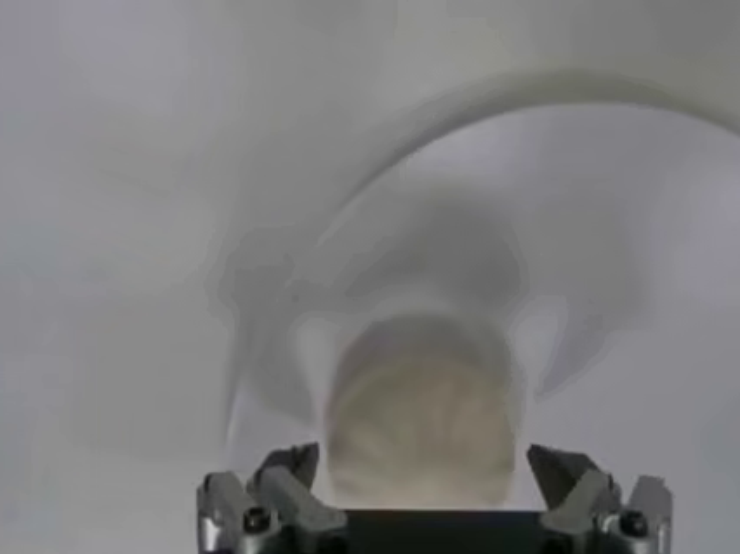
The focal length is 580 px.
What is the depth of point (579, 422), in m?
0.266
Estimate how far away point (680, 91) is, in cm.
27.3
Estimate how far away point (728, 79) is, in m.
0.276
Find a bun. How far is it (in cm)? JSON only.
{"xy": [419, 417], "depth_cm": 23.9}
